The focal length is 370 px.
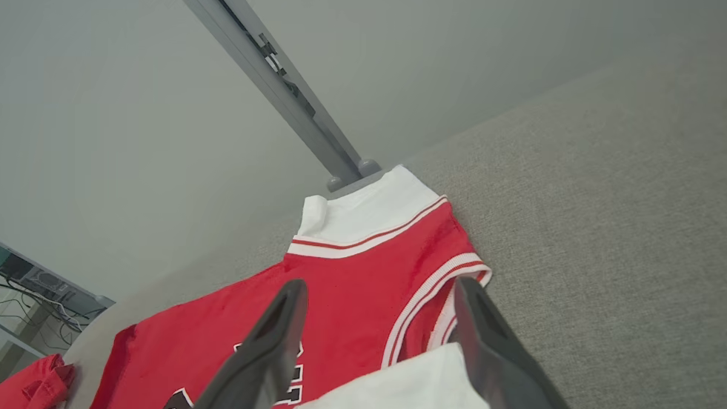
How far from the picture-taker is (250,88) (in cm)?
61.9

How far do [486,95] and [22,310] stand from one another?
1887 millimetres

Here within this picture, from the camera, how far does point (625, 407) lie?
0.142m

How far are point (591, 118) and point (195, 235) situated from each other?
0.853m

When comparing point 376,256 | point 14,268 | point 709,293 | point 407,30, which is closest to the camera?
point 709,293

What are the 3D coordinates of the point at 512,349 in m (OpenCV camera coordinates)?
(0.033, 0.032, 0.079)

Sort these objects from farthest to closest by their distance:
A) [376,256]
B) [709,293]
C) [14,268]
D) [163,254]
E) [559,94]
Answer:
[14,268] → [163,254] → [559,94] → [376,256] → [709,293]

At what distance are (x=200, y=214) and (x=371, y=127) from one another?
45.3cm

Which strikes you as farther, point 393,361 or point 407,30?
point 407,30

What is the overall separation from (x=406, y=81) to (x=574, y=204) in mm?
412

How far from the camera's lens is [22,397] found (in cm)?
45.9

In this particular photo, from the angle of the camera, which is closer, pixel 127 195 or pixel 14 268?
pixel 127 195

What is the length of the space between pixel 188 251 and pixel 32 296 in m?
1.005

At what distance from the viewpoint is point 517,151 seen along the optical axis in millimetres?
301

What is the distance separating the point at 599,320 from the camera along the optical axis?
17.2 cm

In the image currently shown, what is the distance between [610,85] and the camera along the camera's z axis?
29.6cm

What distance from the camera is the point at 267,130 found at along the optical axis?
2.200 ft

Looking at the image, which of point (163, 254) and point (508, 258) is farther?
point (163, 254)

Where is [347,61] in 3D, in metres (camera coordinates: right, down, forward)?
(-0.024, -0.220, 0.575)

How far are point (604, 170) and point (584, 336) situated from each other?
0.398ft

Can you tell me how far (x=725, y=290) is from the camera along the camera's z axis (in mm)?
154

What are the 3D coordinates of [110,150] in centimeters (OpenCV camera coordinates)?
(-49.7, -10.5, 72.8)

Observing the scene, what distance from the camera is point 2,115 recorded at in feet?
2.261
